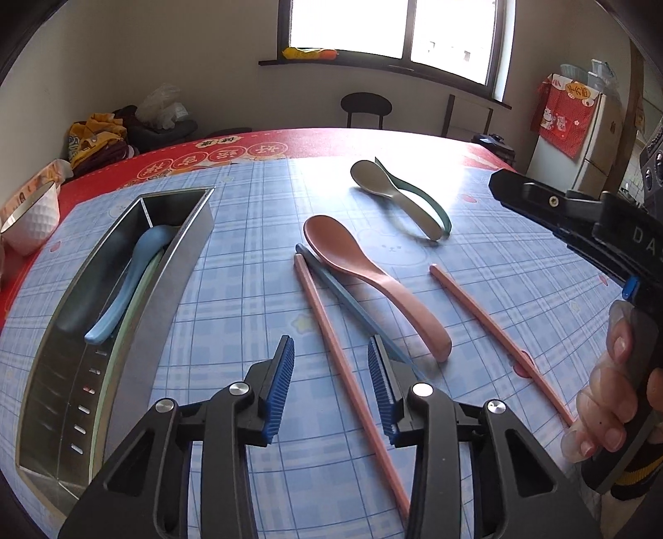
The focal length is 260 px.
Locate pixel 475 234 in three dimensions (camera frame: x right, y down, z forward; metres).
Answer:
(0.163, -0.046, 0.251)

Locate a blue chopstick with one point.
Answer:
(352, 307)

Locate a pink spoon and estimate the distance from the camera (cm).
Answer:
(365, 274), 17.6 cm

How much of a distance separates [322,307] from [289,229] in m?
0.097

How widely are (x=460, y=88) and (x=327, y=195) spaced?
1474 millimetres

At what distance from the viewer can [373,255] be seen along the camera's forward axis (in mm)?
214

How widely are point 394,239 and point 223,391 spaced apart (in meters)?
0.198

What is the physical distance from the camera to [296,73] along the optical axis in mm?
905

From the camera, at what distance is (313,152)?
389 millimetres

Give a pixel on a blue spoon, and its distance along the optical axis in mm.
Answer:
(133, 270), 170 mm

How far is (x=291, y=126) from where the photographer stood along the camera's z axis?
108.7cm

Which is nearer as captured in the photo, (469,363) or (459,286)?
(469,363)

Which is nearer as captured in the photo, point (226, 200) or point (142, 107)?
point (226, 200)

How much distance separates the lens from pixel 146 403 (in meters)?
0.108

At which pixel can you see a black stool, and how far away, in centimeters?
[367,106], 101.2 centimeters

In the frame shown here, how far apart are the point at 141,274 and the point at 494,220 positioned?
0.400 metres

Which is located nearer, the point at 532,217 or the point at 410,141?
the point at 532,217

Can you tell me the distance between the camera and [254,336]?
0.154 meters

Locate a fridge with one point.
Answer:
[597, 137]

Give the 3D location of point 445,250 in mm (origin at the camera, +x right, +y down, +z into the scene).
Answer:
(111, -25, 226)

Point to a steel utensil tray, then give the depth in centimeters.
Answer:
[182, 265], 16.8 centimeters

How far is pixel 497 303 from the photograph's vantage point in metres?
0.182

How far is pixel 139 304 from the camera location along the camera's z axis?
0.116 m
